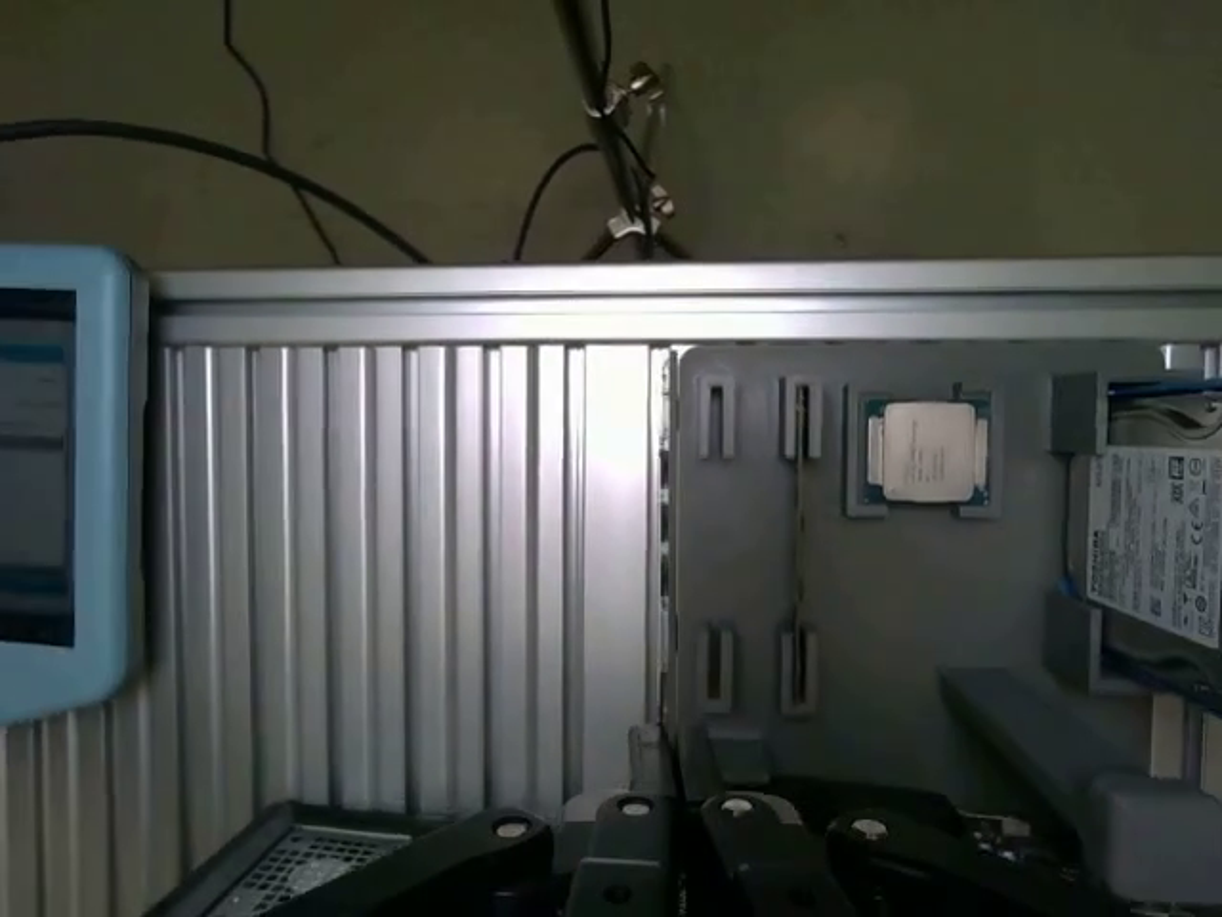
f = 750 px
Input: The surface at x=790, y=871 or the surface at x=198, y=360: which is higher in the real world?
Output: The surface at x=790, y=871
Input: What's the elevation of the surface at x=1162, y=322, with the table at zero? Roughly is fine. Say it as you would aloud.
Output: Zero centimetres
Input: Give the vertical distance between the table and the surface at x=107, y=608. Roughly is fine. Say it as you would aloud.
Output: Four centimetres
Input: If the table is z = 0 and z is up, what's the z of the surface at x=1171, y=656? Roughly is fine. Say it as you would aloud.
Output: Eight centimetres
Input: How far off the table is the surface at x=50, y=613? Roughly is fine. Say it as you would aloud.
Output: Four centimetres
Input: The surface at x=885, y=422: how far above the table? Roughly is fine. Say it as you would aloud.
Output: Two centimetres
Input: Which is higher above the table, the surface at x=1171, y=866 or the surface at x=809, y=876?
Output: The surface at x=809, y=876
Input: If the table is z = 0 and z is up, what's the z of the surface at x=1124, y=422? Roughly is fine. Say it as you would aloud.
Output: Five centimetres
